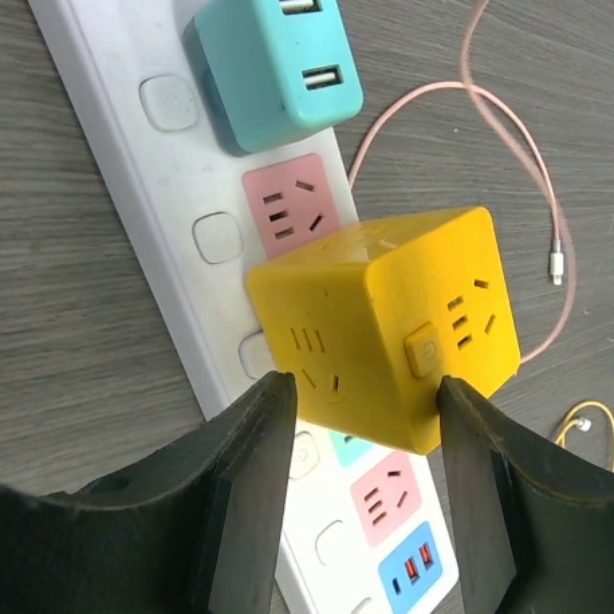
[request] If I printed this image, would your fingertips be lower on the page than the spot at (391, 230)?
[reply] Yes.
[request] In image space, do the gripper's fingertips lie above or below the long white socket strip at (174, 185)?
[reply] The gripper's fingertips appear below the long white socket strip at (174, 185) in the frame.
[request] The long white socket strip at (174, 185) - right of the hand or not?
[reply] no
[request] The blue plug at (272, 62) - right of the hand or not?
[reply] no
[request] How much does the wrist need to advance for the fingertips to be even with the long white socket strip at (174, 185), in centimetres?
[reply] Along the gripper's pointing direction, the long white socket strip at (174, 185) lies ahead of the fingertips by 5.1 centimetres.
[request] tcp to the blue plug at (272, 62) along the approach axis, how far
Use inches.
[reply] Along the tool axis, the blue plug at (272, 62) sits beyond the tool tip by 1.9 inches.
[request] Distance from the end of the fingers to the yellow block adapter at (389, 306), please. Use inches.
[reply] The yellow block adapter at (389, 306) is located 1.0 inches from the end effector's fingertips.
